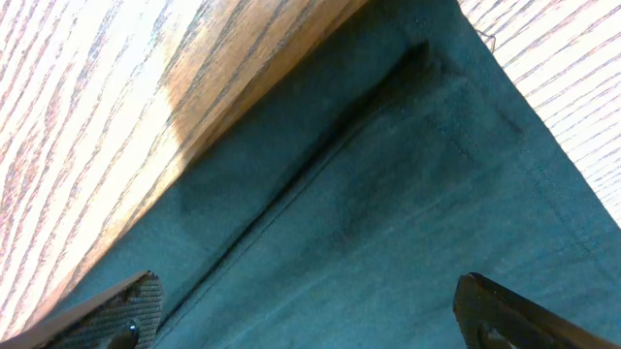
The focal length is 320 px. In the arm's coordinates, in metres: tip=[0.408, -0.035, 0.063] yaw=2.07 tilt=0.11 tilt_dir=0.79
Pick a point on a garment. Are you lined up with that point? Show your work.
Garment: pixel (391, 180)
Spot straight below the gripper: (304, 173)
Gap right in the image ≈ 0.043 m
Gap up in the image ≈ -0.004 m
Image right, in the arm's axes = (cos(yaw), sin(yaw)) = (cos(2.07), sin(2.07)) = (-0.479, 0.878)
Image up, in the arm's axes = (-sin(yaw), cos(yaw)) = (-0.878, -0.479)
Move = gap right × image right + gap up × image up = 0.043 × (-0.479, 0.878) + (-0.004) × (-0.878, -0.479) = (-0.017, 0.040) m
Target = tip + move = (0.408, -0.035) + (-0.017, 0.040) = (0.391, 0.005) m
Distance to move = √((-0.017)² + 0.040²) = 0.043 m
Lined up (within 0.02 m)? 0.043 ≥ 0.02, so no
